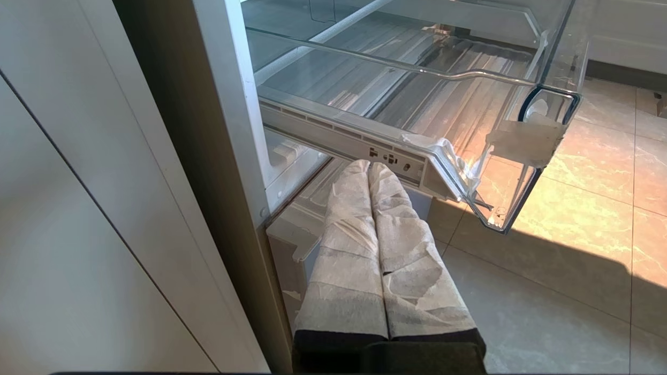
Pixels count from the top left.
(1) Can you see whether the surface at (513, 253) or the surface at (488, 325) is farther from the camera?
Solution: the surface at (513, 253)
(2) how far away is the surface at (536, 209) from the camera in this shot
Solution: 144.9 cm
(3) what depth is the surface at (57, 64) at
Solution: 17.7 cm
